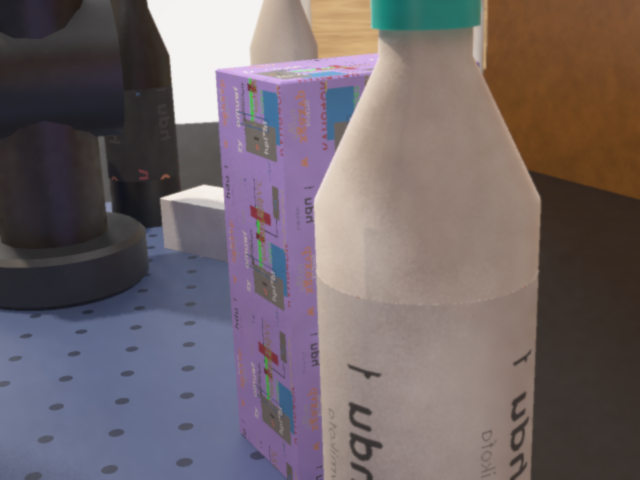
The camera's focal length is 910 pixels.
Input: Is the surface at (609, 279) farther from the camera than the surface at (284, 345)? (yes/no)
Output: Yes
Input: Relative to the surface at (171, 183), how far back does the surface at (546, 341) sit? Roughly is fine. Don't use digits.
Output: One hundred thirty-four centimetres
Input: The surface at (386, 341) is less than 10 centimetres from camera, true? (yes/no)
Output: No
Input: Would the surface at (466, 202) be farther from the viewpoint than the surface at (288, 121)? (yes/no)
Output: No
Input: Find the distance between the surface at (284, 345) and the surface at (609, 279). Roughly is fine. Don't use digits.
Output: Two hundred twenty-seven centimetres
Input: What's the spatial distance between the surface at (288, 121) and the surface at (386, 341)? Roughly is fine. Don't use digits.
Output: Eleven centimetres
